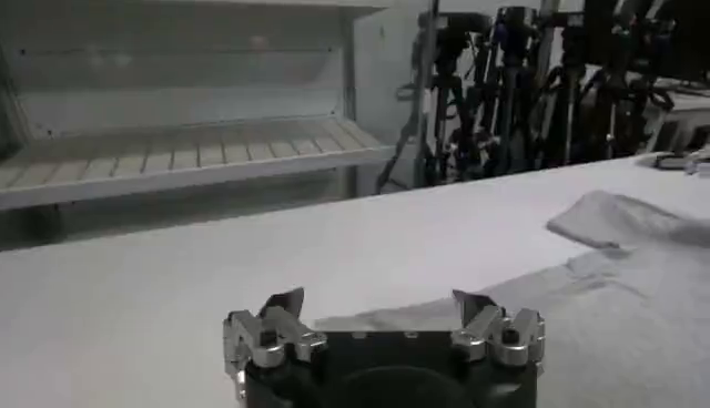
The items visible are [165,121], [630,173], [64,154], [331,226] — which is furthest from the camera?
[165,121]

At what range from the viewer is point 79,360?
0.281m

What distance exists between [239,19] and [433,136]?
0.677 metres

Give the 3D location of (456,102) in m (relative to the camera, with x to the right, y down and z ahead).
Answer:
(0.295, -0.312, 1.073)

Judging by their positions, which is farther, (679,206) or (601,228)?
(679,206)

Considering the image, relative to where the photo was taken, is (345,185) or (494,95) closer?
(494,95)

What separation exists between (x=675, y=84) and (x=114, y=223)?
2.441 metres

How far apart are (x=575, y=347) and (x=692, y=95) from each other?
1.853m

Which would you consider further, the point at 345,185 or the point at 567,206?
the point at 345,185

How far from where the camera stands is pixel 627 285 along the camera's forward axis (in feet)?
1.222

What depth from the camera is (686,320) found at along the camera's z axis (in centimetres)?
32.9

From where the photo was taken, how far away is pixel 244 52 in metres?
1.080

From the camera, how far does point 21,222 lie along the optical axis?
94.5 centimetres

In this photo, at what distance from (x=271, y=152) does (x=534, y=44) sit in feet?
3.692

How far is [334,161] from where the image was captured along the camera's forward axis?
0.913m

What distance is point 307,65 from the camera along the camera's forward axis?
3.803 ft

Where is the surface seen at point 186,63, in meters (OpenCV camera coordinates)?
(-0.482, -0.413, 1.036)

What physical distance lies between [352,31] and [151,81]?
1.982 ft

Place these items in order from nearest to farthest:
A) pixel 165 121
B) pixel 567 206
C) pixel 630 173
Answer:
1. pixel 567 206
2. pixel 630 173
3. pixel 165 121

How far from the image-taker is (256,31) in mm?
1067

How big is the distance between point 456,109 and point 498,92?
0.539 feet

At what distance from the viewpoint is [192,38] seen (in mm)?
1015

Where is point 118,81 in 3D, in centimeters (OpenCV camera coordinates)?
(-65.1, -34.8, 99.2)
